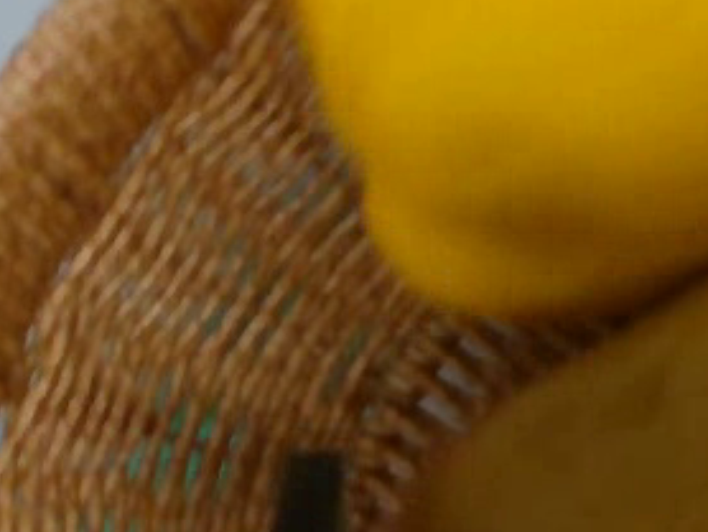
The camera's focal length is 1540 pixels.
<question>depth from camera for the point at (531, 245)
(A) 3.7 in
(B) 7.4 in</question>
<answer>(B) 7.4 in</answer>
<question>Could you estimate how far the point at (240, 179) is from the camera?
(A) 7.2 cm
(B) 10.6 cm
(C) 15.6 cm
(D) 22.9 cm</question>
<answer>(D) 22.9 cm</answer>
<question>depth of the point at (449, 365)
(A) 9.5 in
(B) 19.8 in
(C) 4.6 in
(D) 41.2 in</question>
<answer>(A) 9.5 in</answer>
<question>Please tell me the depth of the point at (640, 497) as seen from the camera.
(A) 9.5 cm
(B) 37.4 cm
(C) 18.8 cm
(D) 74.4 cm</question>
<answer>(C) 18.8 cm</answer>
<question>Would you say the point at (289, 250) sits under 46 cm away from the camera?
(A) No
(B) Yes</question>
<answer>(B) Yes</answer>
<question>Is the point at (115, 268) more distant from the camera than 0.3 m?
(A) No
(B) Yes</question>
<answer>(A) No</answer>
